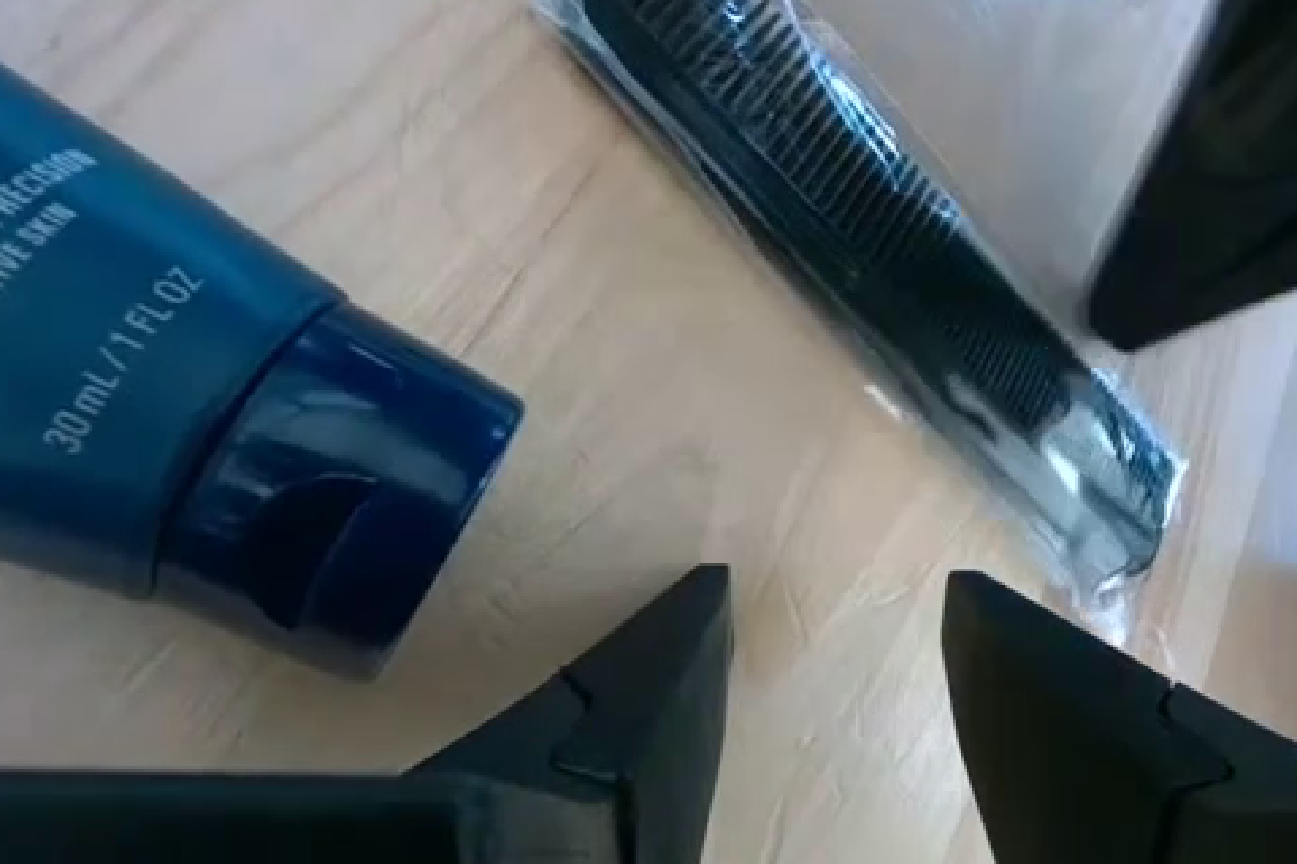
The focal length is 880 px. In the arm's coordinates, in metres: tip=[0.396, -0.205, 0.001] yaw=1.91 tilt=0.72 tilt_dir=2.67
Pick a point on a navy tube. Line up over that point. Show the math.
Navy tube: at (123, 388)
Going straight down, the gripper lands at: (786, 602)
Offset right in the image ≈ -0.074 m
Offset up in the image ≈ 0.019 m
Image right, in the arm's axes = (cos(yaw), sin(yaw)) = (cos(1.91), sin(1.91)) = (-0.333, 0.943)
Image up, in the arm's axes = (-sin(yaw), cos(yaw)) = (-0.943, -0.333)
Move = offset right × image right + offset up × image up = -0.074 × (-0.333, 0.943) + 0.019 × (-0.943, -0.333) = (0.007, -0.076) m
Goal = tip + move = (0.396, -0.205) + (0.007, -0.076) = (0.403, -0.281) m
Length of the move = √(0.007² + (-0.076)²) = 0.076 m
Lined up before moving (within 0.02 m)? 0.076 ≥ 0.02, so no
